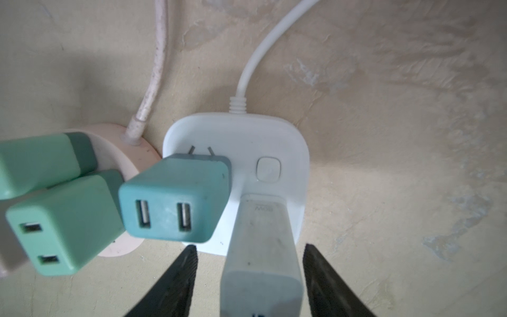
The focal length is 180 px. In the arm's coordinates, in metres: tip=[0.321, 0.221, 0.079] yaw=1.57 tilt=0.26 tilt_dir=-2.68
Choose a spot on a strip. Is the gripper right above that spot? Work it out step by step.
Strip: at (274, 137)
Going straight down, the gripper lands at: (248, 258)
Error right in the picture ≈ 0.013 m
Error up in the picture ≈ 0.056 m
Picture right, in the arm's axes = (cos(yaw), sin(yaw)) = (cos(1.57), sin(1.57)) = (0.001, 1.000)
Picture up, in the arm's axes = (-sin(yaw), cos(yaw)) = (-1.000, 0.001)
Move = error right × picture right + error up × picture up = 0.013 × (0.001, 1.000) + 0.056 × (-1.000, 0.001) = (-0.056, 0.013) m
Target = tip + move = (0.321, 0.221) + (-0.056, 0.013) = (0.265, 0.234) m
Length of the move = √((-0.056)² + 0.013²) = 0.057 m
Lined up (within 0.02 m)? 0.057 ≥ 0.02, so no
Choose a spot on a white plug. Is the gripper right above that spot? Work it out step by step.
White plug: at (260, 274)
Going straight down, the gripper lands at: (248, 258)
Error right in the picture ≈ 0.008 m
Error up in the picture ≈ 0.016 m (measured in the arm's xy plane; from this camera angle, the point appears below the landing spot)
Picture right, in the arm's axes = (cos(yaw), sin(yaw)) = (cos(1.57), sin(1.57)) = (0.001, 1.000)
Picture up, in the arm's axes = (-sin(yaw), cos(yaw)) = (-1.000, 0.001)
Move = error right × picture right + error up × picture up = 0.008 × (0.001, 1.000) + 0.016 × (-1.000, 0.001) = (-0.016, 0.008) m
Target = tip + move = (0.321, 0.221) + (-0.016, 0.008) = (0.305, 0.229) m
Length of the move = √((-0.016)² + 0.008²) = 0.018 m
Lined up (within 0.02 m)? 0.018 < 0.02, so yes
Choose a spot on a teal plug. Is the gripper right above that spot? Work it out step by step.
Teal plug: at (170, 197)
Going straight down, the gripper lands at: (248, 258)
Error right in the picture ≈ -0.029 m
Error up in the picture ≈ 0.039 m
Picture right, in the arm's axes = (cos(yaw), sin(yaw)) = (cos(1.57), sin(1.57)) = (0.001, 1.000)
Picture up, in the arm's axes = (-sin(yaw), cos(yaw)) = (-1.000, 0.001)
Move = error right × picture right + error up × picture up = -0.029 × (0.001, 1.000) + 0.039 × (-1.000, 0.001) = (-0.039, -0.029) m
Target = tip + move = (0.321, 0.221) + (-0.039, -0.029) = (0.282, 0.192) m
Length of the move = √((-0.039)² + (-0.029)²) = 0.049 m
Lined up (within 0.02 m)? 0.049 ≥ 0.02, so no
